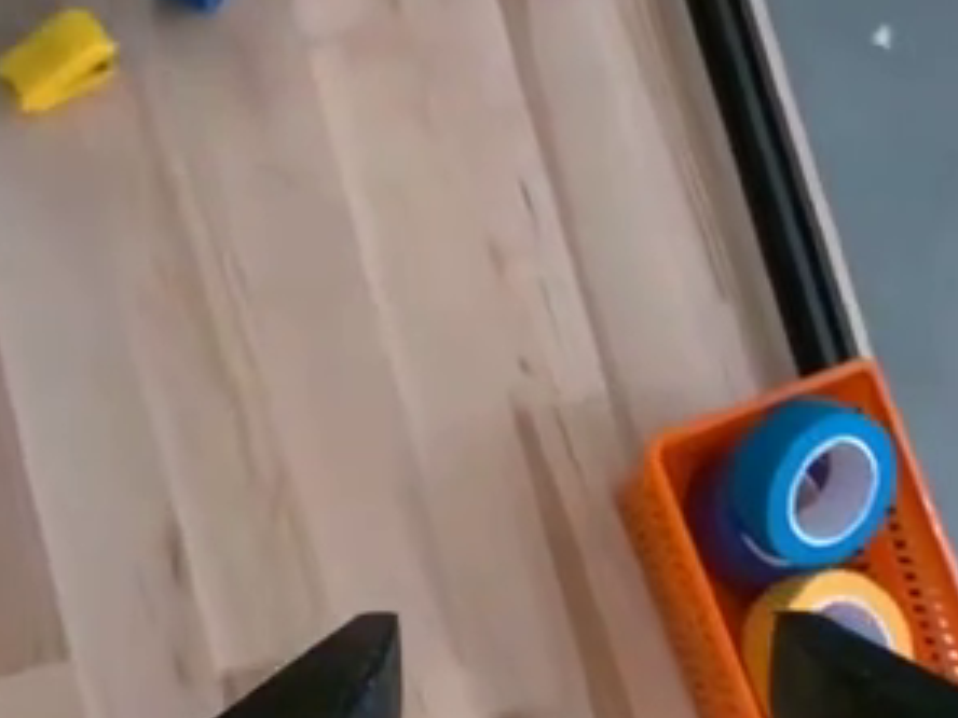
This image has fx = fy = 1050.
[INFO] breadth of the blue tape roll at (810, 477): 6.2 cm.
